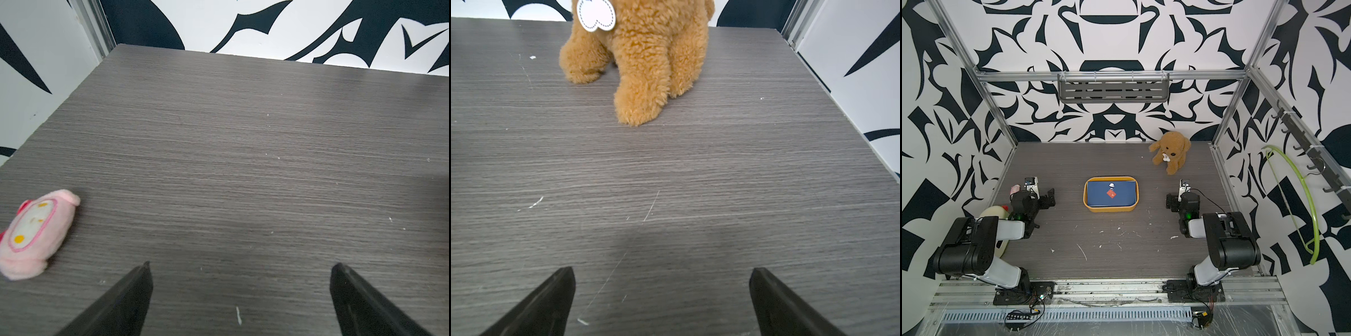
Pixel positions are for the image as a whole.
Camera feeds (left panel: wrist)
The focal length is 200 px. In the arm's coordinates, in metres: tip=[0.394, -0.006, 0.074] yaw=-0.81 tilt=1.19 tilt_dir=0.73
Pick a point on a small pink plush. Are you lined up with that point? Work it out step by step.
Small pink plush: at (34, 235)
Going straight down, the gripper lands at: (230, 302)
Gap right in the picture ≈ -0.141 m
Gap up in the picture ≈ 0.033 m
Picture right, in the arm's axes = (cos(yaw), sin(yaw)) = (cos(-0.81), sin(-0.81)) = (0.689, -0.724)
Picture up, in the arm's axes = (-sin(yaw), cos(yaw)) = (0.724, 0.689)
Move = gap right * picture right + gap up * picture up = -0.141 * (0.689, -0.724) + 0.033 * (0.724, 0.689) = (-0.073, 0.125) m
New position = tip + move = (0.394, -0.006) + (-0.073, 0.125) = (0.321, 0.119) m
Distance to move = sqrt((-0.073)^2 + 0.125^2) = 0.145 m
Lined up (within 0.02 m)? 0.145 >= 0.02, so no
